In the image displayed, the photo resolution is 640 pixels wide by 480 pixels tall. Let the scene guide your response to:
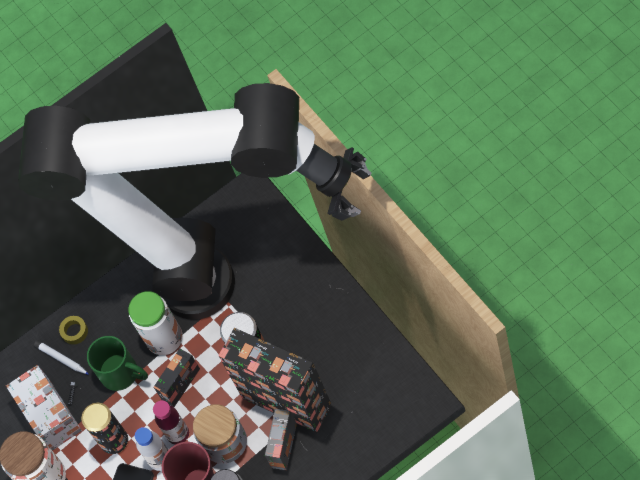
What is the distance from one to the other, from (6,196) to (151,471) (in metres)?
0.61

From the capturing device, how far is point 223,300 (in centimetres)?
369.7

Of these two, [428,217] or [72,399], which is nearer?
[72,399]

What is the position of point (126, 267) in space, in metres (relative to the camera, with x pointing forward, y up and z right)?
(3.784, -0.052, -0.363)

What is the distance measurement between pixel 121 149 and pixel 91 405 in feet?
1.75

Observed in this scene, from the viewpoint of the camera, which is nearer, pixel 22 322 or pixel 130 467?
pixel 130 467

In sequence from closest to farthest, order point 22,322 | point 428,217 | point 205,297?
point 205,297 < point 22,322 < point 428,217

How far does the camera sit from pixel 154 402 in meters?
3.66

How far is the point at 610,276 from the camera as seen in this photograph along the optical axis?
450.0 cm

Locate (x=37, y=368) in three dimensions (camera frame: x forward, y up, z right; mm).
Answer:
(3638, -232, -510)

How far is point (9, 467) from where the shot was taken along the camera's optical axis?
349.8 centimetres

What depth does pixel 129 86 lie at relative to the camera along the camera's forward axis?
3.78 metres

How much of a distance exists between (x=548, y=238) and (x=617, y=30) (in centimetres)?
55.9

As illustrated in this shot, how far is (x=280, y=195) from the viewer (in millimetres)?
3797

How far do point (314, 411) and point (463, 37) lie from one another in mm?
1549

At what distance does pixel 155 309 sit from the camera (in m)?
3.57

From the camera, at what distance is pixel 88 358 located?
11.872 feet
